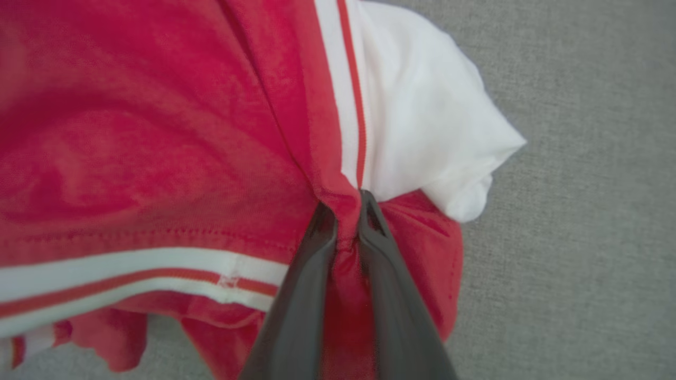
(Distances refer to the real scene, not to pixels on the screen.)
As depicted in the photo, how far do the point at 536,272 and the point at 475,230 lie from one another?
3.0 cm

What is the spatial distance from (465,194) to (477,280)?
0.037 m

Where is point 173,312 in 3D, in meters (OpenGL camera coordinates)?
(-0.069, -0.056, -0.106)

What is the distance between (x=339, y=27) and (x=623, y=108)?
0.416ft

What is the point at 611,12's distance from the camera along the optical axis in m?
0.110

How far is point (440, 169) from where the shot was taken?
0.317 feet

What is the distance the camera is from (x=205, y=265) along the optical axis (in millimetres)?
101

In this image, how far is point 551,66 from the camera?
0.108 metres

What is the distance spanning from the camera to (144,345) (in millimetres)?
107

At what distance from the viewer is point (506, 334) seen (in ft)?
0.328

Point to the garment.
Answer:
[158,147]

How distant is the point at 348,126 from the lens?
0.099 metres

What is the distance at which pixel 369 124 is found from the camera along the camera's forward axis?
10.1 centimetres

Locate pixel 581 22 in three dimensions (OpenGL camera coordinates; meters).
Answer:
(0.111, 0.072, -0.110)

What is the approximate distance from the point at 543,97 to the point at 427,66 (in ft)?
0.183
